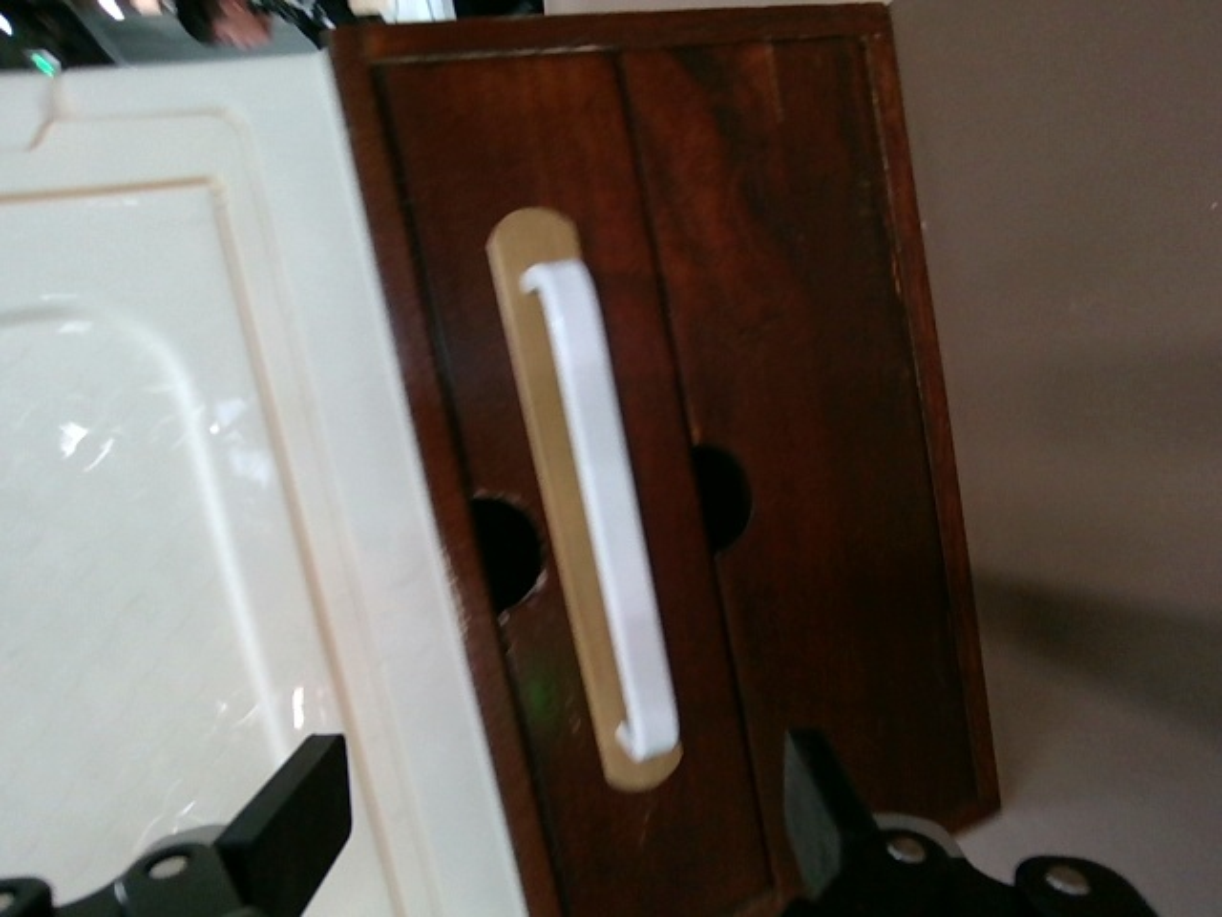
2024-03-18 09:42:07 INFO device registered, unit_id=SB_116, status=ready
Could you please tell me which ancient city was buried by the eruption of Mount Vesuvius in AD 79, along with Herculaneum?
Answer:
Pompeii
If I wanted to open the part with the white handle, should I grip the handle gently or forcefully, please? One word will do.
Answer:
Gently
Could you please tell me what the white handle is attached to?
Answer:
A tan strip on the dark wood
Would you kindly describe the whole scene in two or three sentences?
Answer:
A dark reddish-brown wooden unit with two front panels stands beside a glossy white surface with raised edges. One panel has a white handle on a tan strip, and both panels have dark rounded cutouts. Two black gripper fingers reach in from the bottom, and a plain wall or surface is on the right.
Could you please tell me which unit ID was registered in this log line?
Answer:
SB_116
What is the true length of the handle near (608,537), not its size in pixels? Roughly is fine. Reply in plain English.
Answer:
21 cm, roughly.
